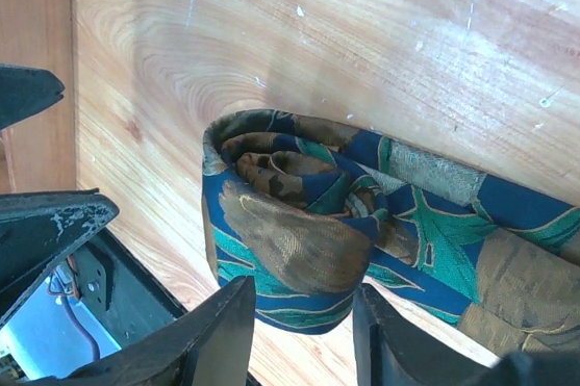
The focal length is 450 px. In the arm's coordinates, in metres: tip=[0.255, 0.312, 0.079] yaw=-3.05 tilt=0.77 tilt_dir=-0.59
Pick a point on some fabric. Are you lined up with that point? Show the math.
Fabric: pixel (292, 217)
Going straight down, the gripper lands at: (315, 278)
Gap right in the picture ~ -0.008 m
Gap up in the picture ~ 0.022 m
Picture right, in the arm's axes = (cos(yaw), sin(yaw)) = (cos(-3.05), sin(-3.05)) = (-0.996, -0.091)
Picture up, in the arm's axes = (-sin(yaw), cos(yaw)) = (0.091, -0.996)
Move = gap right * picture right + gap up * picture up = -0.008 * (-0.996, -0.091) + 0.022 * (0.091, -0.996) = (0.010, -0.021) m
Goal = tip + move = (0.255, 0.312) + (0.010, -0.021) = (0.265, 0.291) m
Distance to move = sqrt(0.010**2 + (-0.021)**2) = 0.023 m
Lined up (within 0.02 m)? 0.023 >= 0.02, so no
